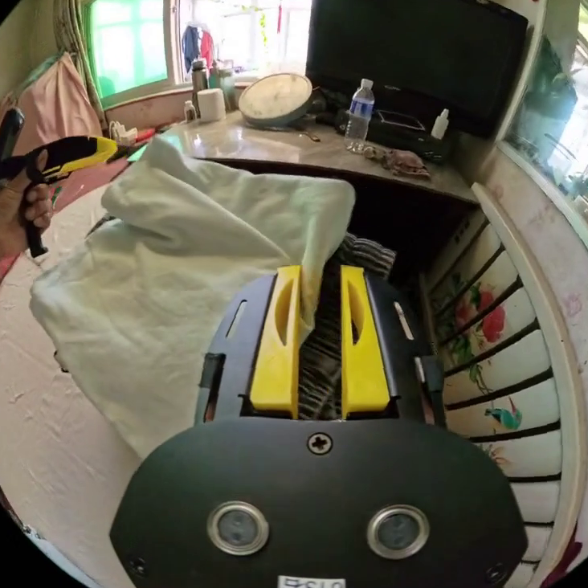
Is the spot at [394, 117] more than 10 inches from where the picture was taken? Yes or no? yes
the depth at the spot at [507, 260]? 16 inches
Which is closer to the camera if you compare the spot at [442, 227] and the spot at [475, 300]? the spot at [475, 300]
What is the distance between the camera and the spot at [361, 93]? 18 inches
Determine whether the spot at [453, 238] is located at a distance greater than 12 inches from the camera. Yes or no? yes
